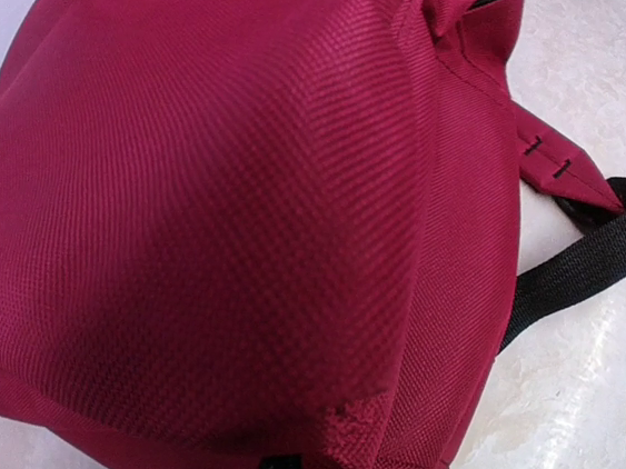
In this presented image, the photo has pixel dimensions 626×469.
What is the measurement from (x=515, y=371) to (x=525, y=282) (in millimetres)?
41

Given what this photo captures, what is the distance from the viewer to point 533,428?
5.55 inches

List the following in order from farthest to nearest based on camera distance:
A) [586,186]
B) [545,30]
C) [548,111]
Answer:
[545,30] > [548,111] > [586,186]

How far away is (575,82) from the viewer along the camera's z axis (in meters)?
0.233

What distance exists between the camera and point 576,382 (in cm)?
14.5

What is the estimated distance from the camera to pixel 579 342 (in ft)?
0.504

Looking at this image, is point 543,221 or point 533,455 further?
point 543,221

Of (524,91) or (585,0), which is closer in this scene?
(524,91)

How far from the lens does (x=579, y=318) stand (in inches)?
6.27

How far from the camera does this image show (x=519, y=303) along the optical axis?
0.161m

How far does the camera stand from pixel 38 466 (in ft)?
0.560

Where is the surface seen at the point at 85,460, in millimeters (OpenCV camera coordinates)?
(-128, 128, 170)

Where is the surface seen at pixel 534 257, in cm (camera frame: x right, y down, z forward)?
(11.4, 1.2, 18.0)

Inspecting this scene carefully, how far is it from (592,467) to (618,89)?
26.1 centimetres

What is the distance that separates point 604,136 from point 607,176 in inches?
1.39

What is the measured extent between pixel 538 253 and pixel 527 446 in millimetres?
96

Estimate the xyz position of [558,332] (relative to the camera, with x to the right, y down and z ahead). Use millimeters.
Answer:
(118, 47, 159)

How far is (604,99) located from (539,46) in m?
0.073

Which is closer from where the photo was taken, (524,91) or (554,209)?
(554,209)

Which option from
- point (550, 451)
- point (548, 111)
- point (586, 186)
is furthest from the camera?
point (548, 111)

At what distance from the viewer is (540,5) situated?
0.291 m

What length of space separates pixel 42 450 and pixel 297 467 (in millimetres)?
215

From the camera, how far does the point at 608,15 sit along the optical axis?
0.890 ft
